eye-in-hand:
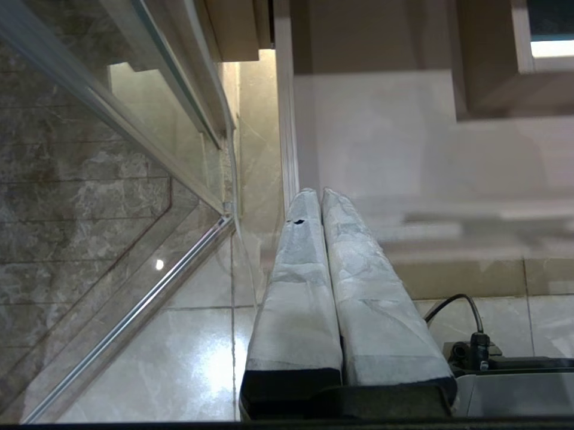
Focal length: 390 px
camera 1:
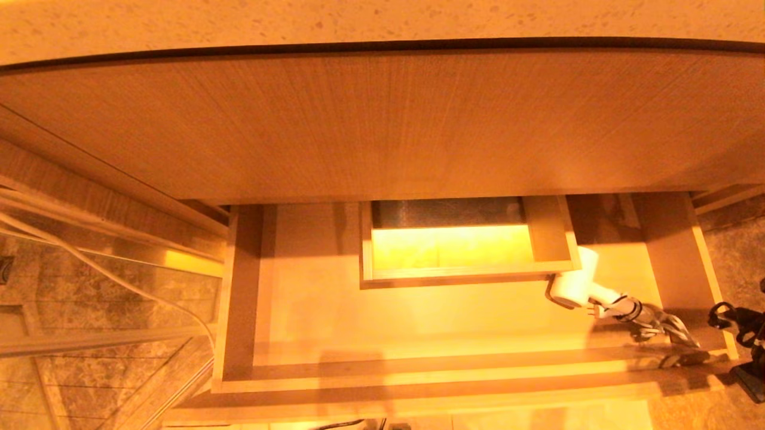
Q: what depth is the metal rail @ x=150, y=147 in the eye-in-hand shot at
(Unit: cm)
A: 31.3 centimetres
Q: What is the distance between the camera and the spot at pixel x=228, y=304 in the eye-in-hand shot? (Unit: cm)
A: 72.3 centimetres
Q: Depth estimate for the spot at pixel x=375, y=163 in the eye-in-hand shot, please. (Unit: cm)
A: 51.0 centimetres
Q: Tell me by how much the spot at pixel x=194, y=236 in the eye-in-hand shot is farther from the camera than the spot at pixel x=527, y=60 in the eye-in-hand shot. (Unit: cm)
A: 32.1 centimetres
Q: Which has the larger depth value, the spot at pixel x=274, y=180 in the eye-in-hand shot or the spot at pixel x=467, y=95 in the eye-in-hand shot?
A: the spot at pixel x=274, y=180 in the eye-in-hand shot
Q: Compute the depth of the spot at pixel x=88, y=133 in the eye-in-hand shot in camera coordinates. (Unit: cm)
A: 75.6 centimetres
